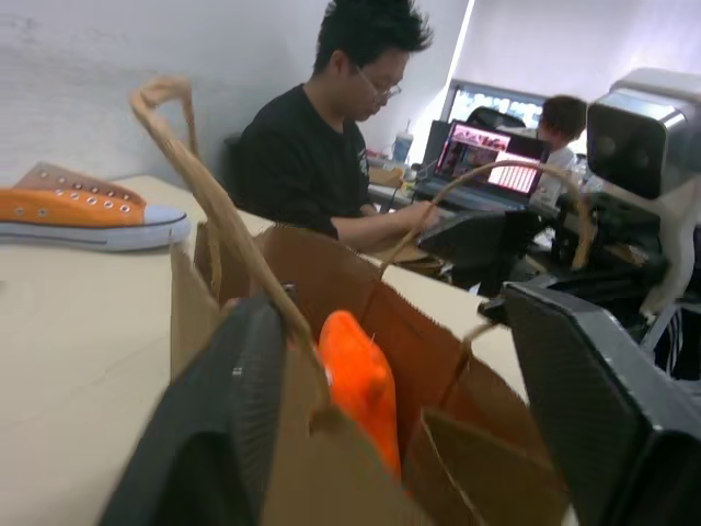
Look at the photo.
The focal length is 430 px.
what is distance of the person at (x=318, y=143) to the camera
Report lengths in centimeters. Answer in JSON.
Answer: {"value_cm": 103.6}
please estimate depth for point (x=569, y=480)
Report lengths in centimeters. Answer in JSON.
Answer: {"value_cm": 7.5}
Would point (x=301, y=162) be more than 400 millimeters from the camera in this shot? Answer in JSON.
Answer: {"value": true}
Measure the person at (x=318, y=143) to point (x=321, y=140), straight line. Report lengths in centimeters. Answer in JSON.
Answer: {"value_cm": 1.1}
